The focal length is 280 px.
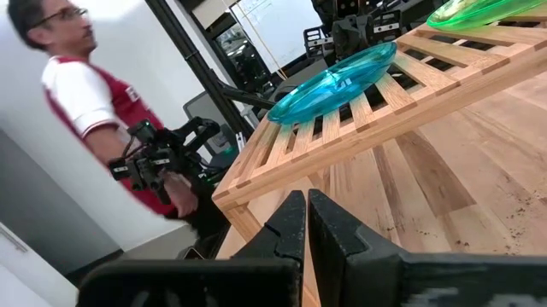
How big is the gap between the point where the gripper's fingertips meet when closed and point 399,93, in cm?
14.2

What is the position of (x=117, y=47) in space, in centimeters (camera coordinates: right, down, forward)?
(-168.2, -113.1, 287.7)

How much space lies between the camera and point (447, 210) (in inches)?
12.47

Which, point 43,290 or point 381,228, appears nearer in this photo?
point 381,228

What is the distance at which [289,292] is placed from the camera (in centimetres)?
3.6

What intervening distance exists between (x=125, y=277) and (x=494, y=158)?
16.68 inches

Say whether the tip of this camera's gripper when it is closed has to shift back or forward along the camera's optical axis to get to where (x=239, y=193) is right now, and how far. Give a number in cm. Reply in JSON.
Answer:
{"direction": "forward", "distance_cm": 12.9}

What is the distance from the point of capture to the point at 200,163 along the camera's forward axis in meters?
0.956

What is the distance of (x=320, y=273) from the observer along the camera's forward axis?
0.082 metres

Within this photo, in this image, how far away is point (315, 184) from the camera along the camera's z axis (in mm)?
535

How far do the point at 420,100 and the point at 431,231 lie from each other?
18.8 centimetres

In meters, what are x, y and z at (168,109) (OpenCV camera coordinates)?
(-1.228, -0.512, 3.109)

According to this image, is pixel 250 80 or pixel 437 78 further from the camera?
pixel 250 80

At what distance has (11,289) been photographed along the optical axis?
2.177 meters

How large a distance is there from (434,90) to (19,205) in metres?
4.436

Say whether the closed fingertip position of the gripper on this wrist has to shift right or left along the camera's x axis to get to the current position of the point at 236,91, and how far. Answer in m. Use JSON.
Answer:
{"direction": "left", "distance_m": 0.130}

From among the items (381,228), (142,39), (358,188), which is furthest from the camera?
(142,39)

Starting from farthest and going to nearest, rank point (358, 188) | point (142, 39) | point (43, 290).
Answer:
point (142, 39) > point (43, 290) > point (358, 188)

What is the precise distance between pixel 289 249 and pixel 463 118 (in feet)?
1.661

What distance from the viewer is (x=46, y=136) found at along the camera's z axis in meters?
3.013

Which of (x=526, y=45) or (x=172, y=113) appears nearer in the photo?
(x=526, y=45)

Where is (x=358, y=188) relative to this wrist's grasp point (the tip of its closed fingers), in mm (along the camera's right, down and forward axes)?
(121, 36, 344)

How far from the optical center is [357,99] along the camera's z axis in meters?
0.245

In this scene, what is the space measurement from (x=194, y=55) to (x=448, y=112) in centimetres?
70.2

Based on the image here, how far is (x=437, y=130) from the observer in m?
0.473

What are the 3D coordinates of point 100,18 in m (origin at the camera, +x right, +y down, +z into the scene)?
(-1.796, -1.384, 2.772)

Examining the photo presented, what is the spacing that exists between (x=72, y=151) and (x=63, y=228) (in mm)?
1084
